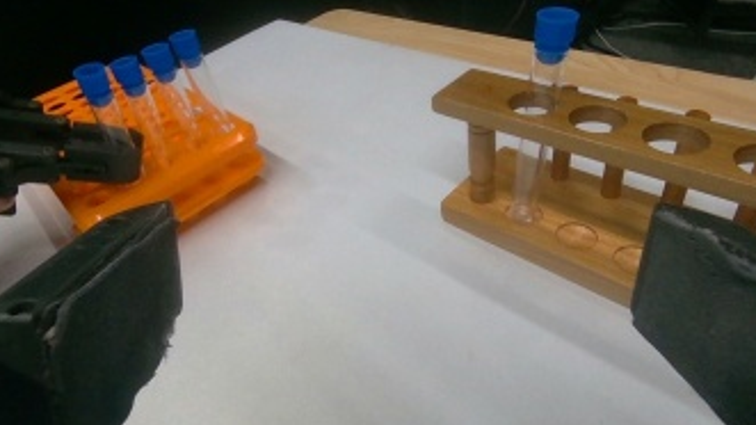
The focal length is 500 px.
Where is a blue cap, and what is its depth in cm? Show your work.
Pixel: (556, 19)
Edge pixels: (557, 7), (557, 60)
Size in pixels = 60 − 7 = 53 px
Actual size ≈ 2.1 cm
Depth = focal length × actual size ÷ size in pixels = 500 × 2.1 ÷ 53 = 19.8 cm
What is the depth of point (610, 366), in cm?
21.3
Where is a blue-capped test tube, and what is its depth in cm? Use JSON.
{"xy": [92, 71], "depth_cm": 27.1}
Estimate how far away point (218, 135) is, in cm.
33.6
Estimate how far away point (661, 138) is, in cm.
20.2
